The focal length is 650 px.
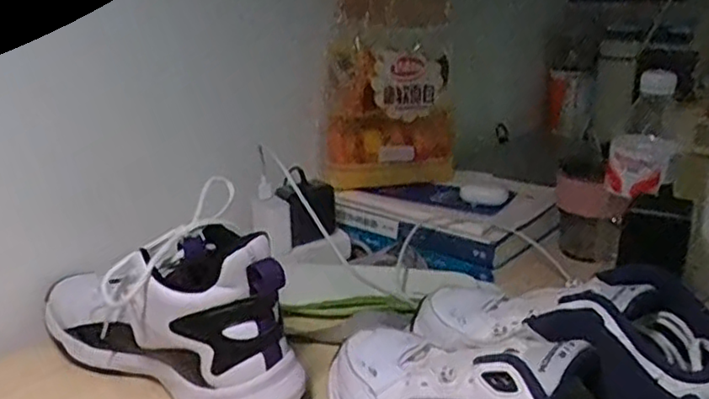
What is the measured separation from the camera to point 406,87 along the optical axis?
32.02 inches

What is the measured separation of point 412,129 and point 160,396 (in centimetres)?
47.8

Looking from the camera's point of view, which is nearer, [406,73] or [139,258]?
[139,258]

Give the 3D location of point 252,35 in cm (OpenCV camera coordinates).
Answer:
(-13.7, -21.9, 87.1)

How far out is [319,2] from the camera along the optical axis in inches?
32.08

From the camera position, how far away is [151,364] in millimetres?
528

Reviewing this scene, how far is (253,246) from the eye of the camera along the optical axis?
454mm

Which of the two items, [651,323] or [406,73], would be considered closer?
[651,323]

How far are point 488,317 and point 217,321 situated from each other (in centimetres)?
20.4

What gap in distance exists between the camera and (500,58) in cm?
111.0

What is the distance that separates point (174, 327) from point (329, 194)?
1.065ft

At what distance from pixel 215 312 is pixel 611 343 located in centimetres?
25.8

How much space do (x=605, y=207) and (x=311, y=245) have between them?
316 millimetres

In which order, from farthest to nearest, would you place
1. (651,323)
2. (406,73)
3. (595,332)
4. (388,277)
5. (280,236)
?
(406,73), (280,236), (388,277), (651,323), (595,332)

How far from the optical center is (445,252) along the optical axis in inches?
28.30

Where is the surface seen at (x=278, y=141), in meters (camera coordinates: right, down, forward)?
(-0.103, -0.078, 0.883)

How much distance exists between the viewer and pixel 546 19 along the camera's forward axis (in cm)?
93.5

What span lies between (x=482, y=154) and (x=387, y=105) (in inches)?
22.08

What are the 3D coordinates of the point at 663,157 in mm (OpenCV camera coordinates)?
(311, -42, 657)

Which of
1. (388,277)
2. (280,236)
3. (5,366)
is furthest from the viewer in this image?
(280,236)

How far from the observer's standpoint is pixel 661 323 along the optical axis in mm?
452

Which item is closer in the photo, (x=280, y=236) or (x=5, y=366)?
(x=5, y=366)

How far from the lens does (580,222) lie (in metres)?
0.736
